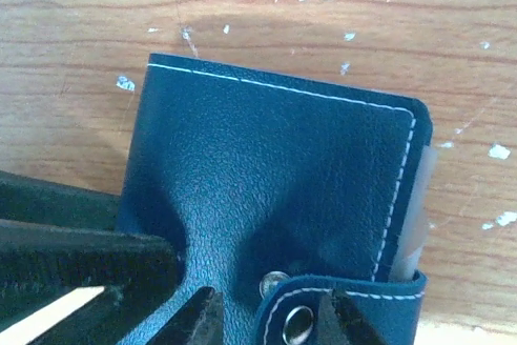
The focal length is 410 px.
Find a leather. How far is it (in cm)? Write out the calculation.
Pixel: (265, 173)
Endpoints: (117, 223), (425, 277)
Size in the image = sqrt((425 - 117)^2 + (277 - 223)^2) = 313 px
Physical size ≈ 8.2 cm
Depth = focal length * physical size / size in the image = 410 * 8.2 / 313 = 10.7 cm
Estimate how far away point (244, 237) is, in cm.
10.2
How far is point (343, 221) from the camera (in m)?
0.097
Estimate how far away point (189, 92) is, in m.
0.104
